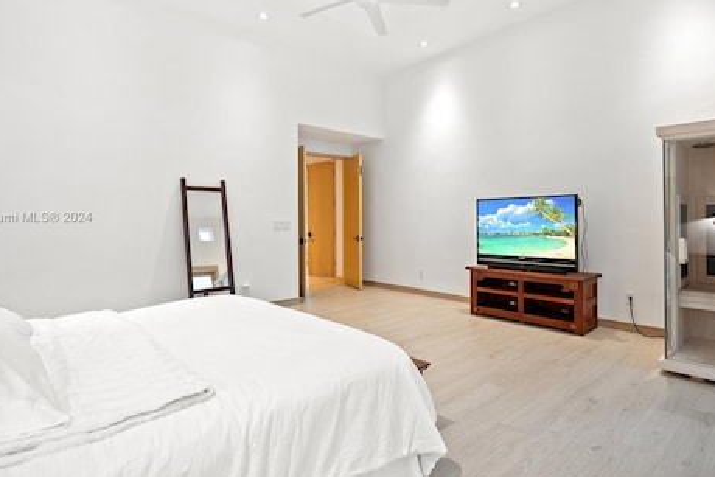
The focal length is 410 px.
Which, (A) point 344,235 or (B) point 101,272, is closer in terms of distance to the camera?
(B) point 101,272

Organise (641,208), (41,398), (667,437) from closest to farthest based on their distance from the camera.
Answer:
(41,398) → (667,437) → (641,208)

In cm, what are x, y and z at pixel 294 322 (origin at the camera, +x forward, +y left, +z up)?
(216, 31, -43)

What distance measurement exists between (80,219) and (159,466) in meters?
3.64

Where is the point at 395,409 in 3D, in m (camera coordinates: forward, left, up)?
(1.56, -0.15, -0.64)

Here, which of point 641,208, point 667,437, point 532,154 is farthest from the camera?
point 532,154

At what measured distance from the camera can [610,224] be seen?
3967 mm

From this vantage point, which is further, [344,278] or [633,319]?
[344,278]

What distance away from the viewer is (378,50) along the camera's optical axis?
5.42m

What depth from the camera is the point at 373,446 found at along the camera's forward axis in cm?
147

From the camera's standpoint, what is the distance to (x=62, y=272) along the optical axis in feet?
12.9

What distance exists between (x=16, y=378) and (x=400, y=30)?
487cm

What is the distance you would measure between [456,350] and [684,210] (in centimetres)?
210

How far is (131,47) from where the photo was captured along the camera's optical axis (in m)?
4.17

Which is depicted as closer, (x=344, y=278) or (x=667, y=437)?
(x=667, y=437)

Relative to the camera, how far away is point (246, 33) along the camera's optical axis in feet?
16.0

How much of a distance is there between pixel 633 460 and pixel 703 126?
84.8 inches

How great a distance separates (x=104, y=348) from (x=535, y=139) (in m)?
4.46

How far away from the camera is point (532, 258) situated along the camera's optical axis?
13.9 feet

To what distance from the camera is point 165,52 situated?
4.37 m

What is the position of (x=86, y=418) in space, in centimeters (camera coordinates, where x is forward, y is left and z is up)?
(118, 71, -48)

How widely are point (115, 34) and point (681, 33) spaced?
533 centimetres

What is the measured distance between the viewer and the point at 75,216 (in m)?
3.97
